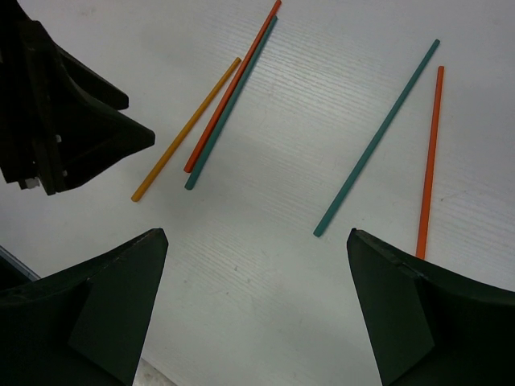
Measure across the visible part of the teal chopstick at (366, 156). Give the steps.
Physical size ~ 18.8 cm
Opposite edges: (316, 236), (439, 41)
Size in pixels = sqrt((439 - 316)**2 + (236 - 41)**2) = 231 px
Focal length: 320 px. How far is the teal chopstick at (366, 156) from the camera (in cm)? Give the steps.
Depth = focal length * physical size / size in pixels = 320 * 18.8 / 231 = 26.0 cm
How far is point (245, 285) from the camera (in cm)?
30.7
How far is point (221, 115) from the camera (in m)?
0.313
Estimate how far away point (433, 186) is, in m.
0.253
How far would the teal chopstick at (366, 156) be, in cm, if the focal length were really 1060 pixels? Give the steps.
Depth = focal length * physical size / size in pixels = 1060 * 18.8 / 231 = 86.3 cm
